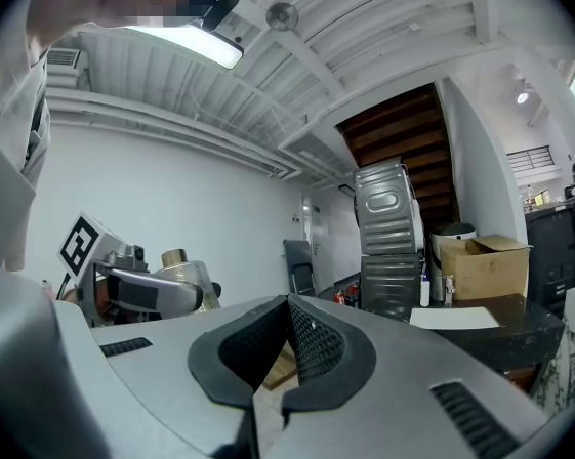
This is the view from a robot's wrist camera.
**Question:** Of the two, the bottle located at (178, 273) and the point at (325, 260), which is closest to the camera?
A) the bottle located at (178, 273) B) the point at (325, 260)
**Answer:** A

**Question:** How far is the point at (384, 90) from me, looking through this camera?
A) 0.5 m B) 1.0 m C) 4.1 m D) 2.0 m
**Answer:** B

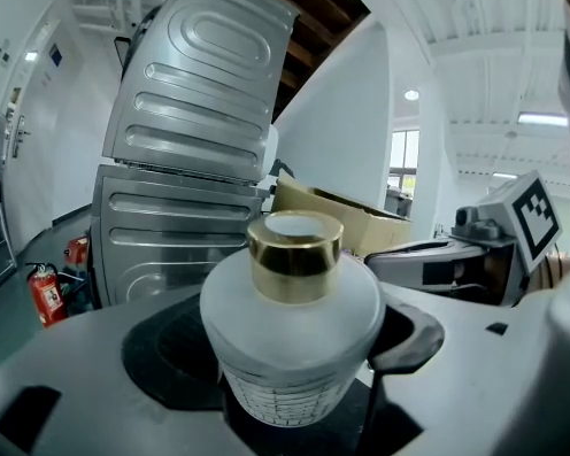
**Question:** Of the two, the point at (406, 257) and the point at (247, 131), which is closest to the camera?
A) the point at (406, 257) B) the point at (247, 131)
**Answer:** A

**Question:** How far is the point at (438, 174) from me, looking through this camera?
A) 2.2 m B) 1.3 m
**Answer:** B

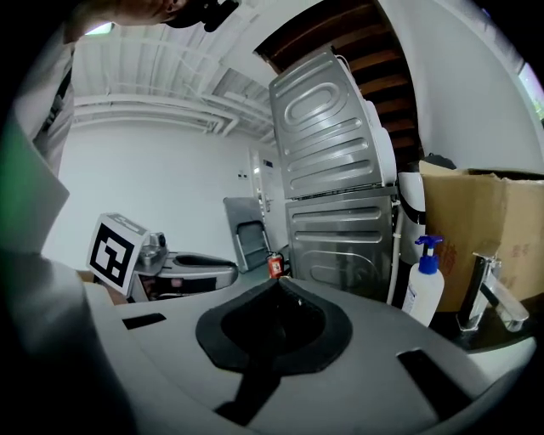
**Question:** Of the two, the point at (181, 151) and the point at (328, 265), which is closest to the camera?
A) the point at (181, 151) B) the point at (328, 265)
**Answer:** B

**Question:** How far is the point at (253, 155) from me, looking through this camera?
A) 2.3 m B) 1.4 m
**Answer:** A

